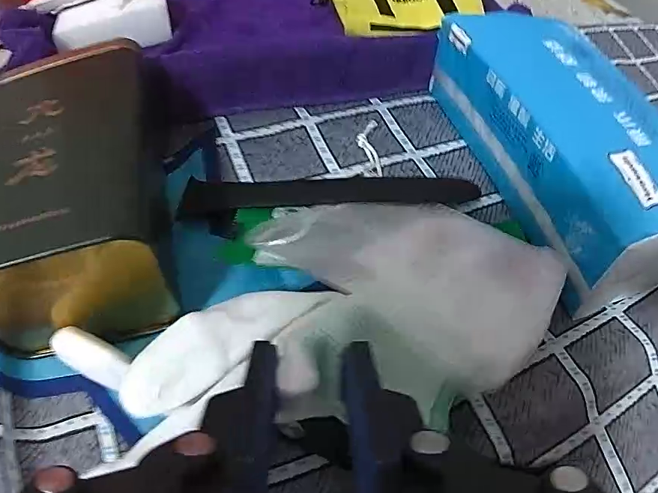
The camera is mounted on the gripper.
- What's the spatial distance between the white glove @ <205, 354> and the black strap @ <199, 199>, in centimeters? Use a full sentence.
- The actual distance between the white glove @ <205, 354> and the black strap @ <199, 199> is close to 9.3 centimetres.
